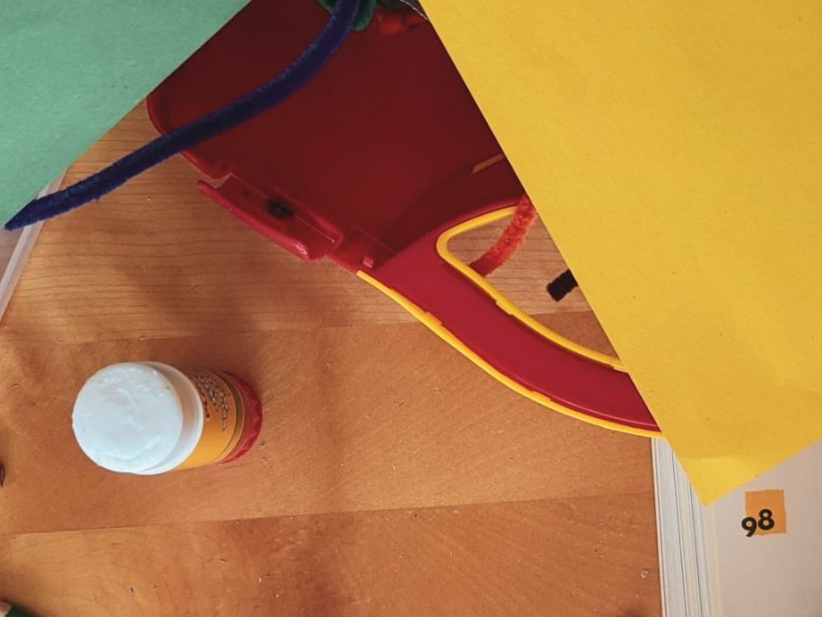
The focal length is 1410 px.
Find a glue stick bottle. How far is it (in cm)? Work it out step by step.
Pixel: (163, 417)
Edge pixels: (73, 419), (260, 417)
Size in the image = sqrt((260 - 73)^2 + (419 - 417)^2) = 187 px
Real size ≈ 6.5 cm
Distance from the camera = focal length * real size / size in the image = 1410 * 6.5 / 187 = 49.0 cm
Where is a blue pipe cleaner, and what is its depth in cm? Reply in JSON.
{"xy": [232, 107], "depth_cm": 43.9}
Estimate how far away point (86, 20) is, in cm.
37.1
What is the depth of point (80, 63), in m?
0.38
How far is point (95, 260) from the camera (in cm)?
55.9
